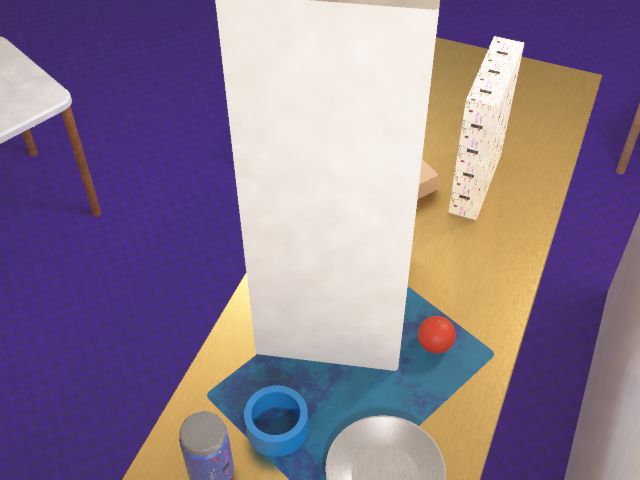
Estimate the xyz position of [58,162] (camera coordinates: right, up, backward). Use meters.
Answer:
(-0.868, 0.257, -2.809)

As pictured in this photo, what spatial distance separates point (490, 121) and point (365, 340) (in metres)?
0.437

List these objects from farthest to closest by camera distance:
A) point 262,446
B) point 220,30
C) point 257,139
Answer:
point 262,446
point 257,139
point 220,30

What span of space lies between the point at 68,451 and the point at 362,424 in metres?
1.080

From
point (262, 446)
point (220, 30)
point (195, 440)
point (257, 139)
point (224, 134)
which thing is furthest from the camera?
point (224, 134)

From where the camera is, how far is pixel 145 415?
7.153 ft

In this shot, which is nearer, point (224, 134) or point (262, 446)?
point (262, 446)

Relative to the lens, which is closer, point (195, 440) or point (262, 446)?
point (195, 440)

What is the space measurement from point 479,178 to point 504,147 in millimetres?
250

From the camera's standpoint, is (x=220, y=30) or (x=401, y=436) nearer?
(x=220, y=30)

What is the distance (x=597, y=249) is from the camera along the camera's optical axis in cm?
254.1

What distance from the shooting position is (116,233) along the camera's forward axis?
2598 mm

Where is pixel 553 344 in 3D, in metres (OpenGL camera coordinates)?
(0.640, -0.286, -2.316)

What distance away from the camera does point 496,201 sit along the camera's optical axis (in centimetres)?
167.2

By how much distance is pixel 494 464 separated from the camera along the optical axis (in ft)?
6.836

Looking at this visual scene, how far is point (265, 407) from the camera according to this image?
1.360 metres

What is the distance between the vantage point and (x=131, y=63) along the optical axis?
316.1 cm

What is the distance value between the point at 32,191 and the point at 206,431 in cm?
175.2

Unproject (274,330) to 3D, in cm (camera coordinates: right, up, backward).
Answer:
(-7.4, -14.7, -137.8)

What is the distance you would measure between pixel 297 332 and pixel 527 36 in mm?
2263

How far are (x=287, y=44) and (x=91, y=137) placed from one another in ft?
6.826

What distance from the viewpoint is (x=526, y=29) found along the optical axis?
129.40 inches

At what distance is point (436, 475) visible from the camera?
4.170 feet
